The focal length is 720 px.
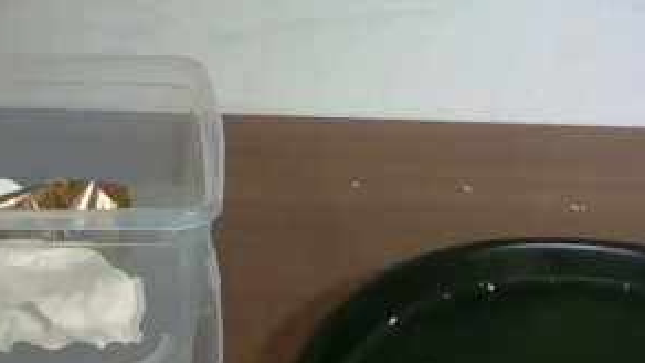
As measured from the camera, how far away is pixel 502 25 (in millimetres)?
624

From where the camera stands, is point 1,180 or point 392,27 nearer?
point 1,180

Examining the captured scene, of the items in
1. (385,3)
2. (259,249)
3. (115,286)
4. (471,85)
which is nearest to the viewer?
(115,286)

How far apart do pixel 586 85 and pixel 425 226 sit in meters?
0.249

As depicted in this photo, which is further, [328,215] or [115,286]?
[328,215]

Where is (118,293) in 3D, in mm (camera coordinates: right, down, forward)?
(-89, 49, 302)

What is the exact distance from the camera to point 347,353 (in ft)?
1.184

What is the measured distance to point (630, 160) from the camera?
628mm

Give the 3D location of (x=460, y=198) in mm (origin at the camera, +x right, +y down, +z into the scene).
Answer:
(94, 12, 538)

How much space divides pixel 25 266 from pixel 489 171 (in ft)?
1.227

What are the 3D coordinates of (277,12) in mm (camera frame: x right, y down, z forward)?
(-39, -136, 590)

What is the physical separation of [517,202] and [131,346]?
1.043 feet

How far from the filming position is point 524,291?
1.428 ft

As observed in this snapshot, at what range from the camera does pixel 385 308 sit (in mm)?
394

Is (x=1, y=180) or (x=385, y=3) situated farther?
(x=385, y=3)

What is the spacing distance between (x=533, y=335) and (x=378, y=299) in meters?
0.082

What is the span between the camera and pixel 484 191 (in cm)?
54.9

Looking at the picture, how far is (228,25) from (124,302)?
33.6cm

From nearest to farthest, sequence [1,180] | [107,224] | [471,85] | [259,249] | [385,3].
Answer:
[107,224] → [1,180] → [259,249] → [385,3] → [471,85]

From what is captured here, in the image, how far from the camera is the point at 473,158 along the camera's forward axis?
597 mm

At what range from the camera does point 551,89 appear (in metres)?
0.659

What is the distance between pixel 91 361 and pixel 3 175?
18.6cm

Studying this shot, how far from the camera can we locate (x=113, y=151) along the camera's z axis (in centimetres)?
45.0
